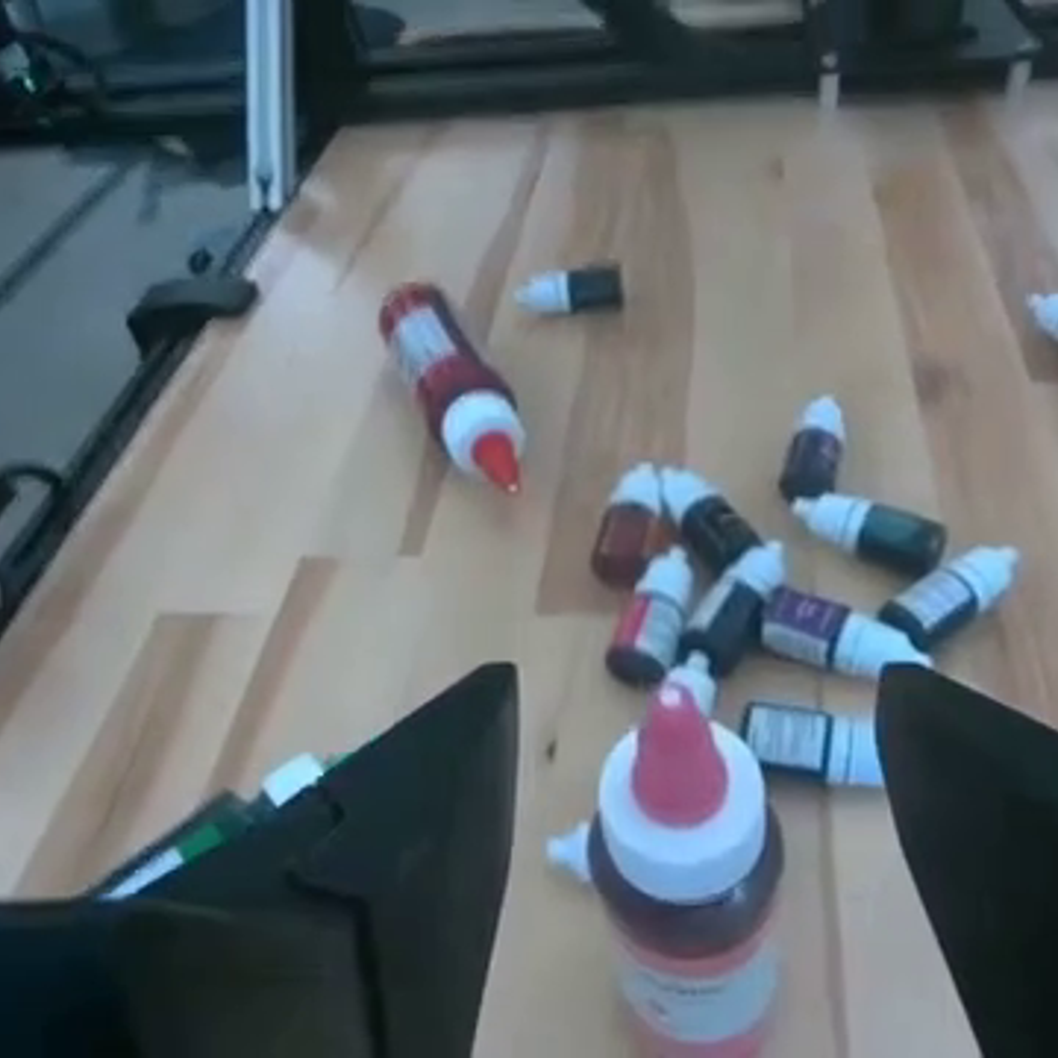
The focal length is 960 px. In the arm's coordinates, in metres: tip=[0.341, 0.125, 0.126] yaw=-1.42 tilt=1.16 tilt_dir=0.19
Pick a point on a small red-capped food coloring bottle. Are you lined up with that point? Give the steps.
Small red-capped food coloring bottle: pixel (459, 386)
Going straight down, the gripper lands at: (704, 938)
Offset right in the image ≈ -0.075 m
Offset up in the image ≈ 0.220 m
Image right, in the arm's axes = (cos(yaw), sin(yaw)) = (cos(-1.42), sin(-1.42)) = (0.150, -0.989)
Image up, in the arm's axes = (-sin(yaw), cos(yaw)) = (0.989, 0.150)
Move = offset right * image right + offset up * image up = -0.075 * (0.150, -0.989) + 0.220 * (0.989, 0.150) = (0.206, 0.107) m
New position = tip + move = (0.341, 0.125) + (0.206, 0.107) = (0.547, 0.232) m
Distance to move = sqrt(0.206^2 + 0.107^2) = 0.232 m
Lined up (within 0.02 m)? 0.232 >= 0.02, so no
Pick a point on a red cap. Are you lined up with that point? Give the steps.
Red cap: pixel (680, 774)
Going straight down, the gripper lands at: (704, 938)
Offset right in the image ≈ -0.003 m
Offset up in the image ≈ 0.014 m
Image right, in the arm's axes = (cos(yaw), sin(yaw)) = (cos(-1.42), sin(-1.42)) = (0.150, -0.989)
Image up, in the arm's axes = (-sin(yaw), cos(yaw)) = (0.989, 0.150)
Move = offset right * image right + offset up * image up = -0.003 * (0.150, -0.989) + 0.014 * (0.989, 0.150) = (0.013, 0.005) m
New position = tip + move = (0.341, 0.125) + (0.013, 0.005) = (0.354, 0.130) m
Distance to move = sqrt(0.013^2 + 0.005^2) = 0.014 m
Lined up (within 0.02 m)? 0.014 < 0.02, so yes
